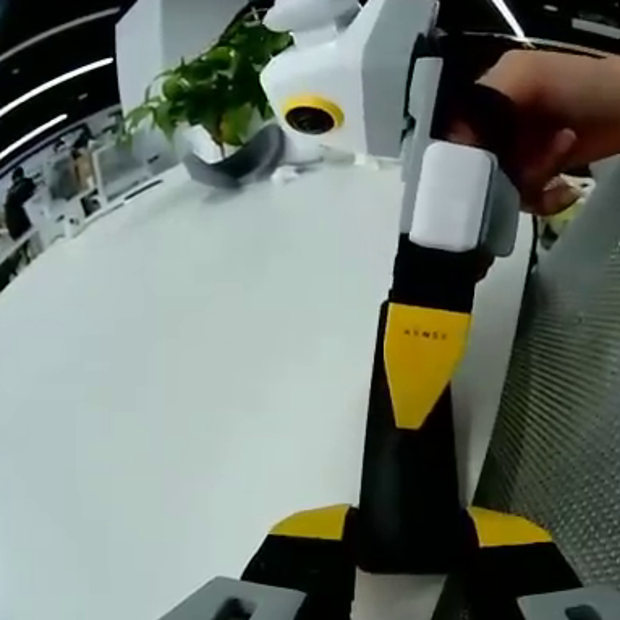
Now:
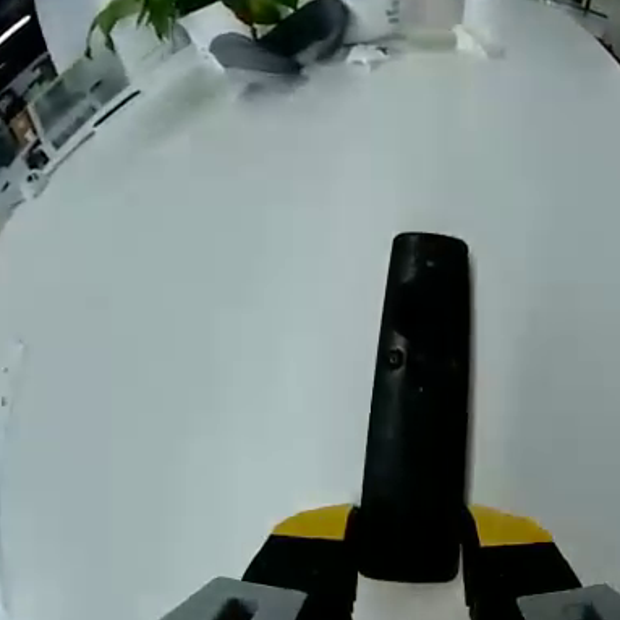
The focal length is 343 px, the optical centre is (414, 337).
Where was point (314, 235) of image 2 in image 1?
[163, 286]
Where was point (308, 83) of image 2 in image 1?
[238, 196]
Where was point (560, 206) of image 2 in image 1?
[305, 267]
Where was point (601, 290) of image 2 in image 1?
[283, 317]
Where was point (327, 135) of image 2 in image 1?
[213, 232]
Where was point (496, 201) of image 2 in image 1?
[260, 267]
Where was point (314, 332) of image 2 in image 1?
[131, 328]
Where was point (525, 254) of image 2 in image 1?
[247, 296]
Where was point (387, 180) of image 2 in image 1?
[215, 258]
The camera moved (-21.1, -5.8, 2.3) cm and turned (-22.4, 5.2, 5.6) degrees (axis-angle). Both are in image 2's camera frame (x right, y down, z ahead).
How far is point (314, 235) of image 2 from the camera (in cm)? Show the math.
Same point in image 1: (163, 286)
Lens distortion: too large to triangulate
Depth by eye ≈ 17.9 cm
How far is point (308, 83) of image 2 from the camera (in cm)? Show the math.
Same point in image 1: (238, 196)
Lens distortion: too large to triangulate
Depth by eye ≈ 27.5 cm
